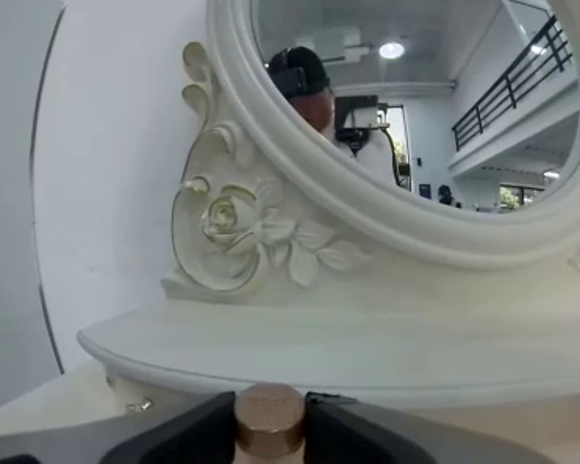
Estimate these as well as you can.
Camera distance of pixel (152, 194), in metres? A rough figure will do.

Approximately 0.35 metres.

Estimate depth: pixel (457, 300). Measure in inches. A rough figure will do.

Approximately 8 inches.

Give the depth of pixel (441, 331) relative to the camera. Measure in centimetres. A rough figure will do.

Approximately 17 centimetres.

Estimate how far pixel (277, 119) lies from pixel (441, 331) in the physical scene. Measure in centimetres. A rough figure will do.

Approximately 24 centimetres.

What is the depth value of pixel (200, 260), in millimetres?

Approximately 260 millimetres.

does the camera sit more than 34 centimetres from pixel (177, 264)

No.

